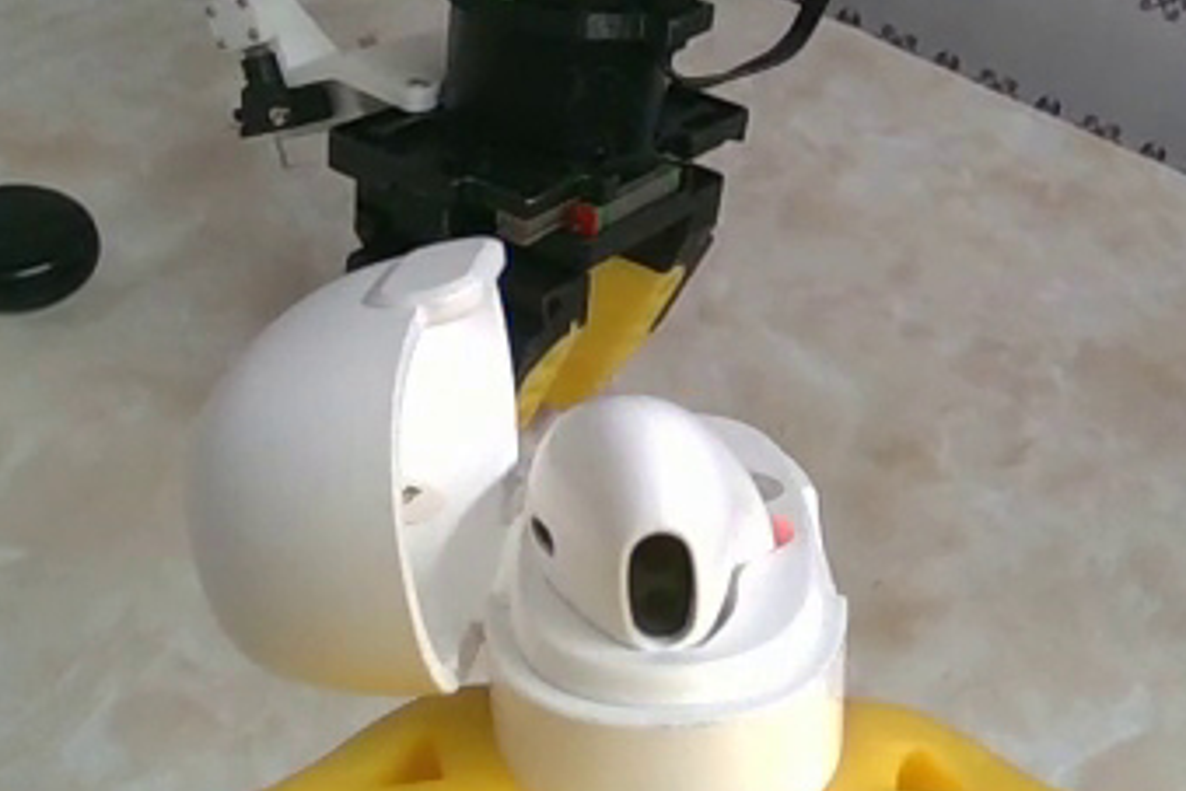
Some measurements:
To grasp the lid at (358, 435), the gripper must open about 1.9 centimeters.
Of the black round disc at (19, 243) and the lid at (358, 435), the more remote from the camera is the black round disc.
